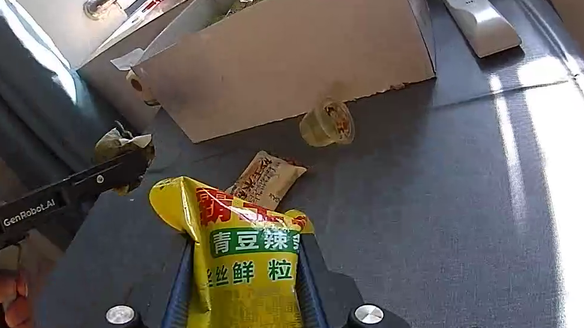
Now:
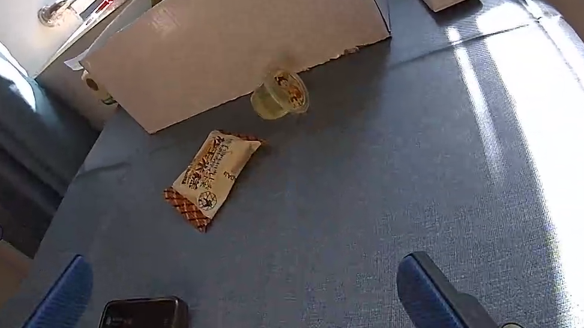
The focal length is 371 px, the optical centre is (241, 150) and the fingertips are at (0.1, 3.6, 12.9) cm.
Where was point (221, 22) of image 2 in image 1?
[274, 45]
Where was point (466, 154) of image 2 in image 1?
[494, 203]
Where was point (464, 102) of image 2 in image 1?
[499, 152]
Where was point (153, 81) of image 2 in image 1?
[203, 93]
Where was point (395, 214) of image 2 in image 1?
[424, 253]
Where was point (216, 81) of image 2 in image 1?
[264, 100]
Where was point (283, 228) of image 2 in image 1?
[322, 253]
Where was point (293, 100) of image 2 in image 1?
[340, 130]
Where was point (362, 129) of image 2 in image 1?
[402, 168]
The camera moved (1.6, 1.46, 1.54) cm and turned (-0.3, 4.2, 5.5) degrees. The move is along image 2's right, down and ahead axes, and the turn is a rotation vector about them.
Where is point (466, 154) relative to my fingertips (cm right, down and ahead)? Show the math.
Same point in image 1: (494, 203)
Lens distortion: too large to triangulate
Depth by eye ≈ 17.5 cm
Right of the camera ≈ 12.3 cm
Down from the camera ≈ 0.2 cm
Offset = (right, down, depth) - fingertips = (12.3, 0.2, 17.5) - (0.1, 3.6, 12.9) = (12.2, -3.4, 4.6) cm
Between the fingers? no
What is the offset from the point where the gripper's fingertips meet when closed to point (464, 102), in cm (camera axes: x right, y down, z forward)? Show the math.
Same point in image 1: (499, 152)
Lens distortion: too large to triangulate
Depth by eye ≈ 19.6 cm
Right of the camera ≈ 13.7 cm
Down from the camera ≈ -3.0 cm
Offset = (right, down, depth) - fingertips = (13.7, -3.0, 19.6) - (0.1, 3.6, 12.9) = (13.6, -6.6, 6.7) cm
Between the fingers? no
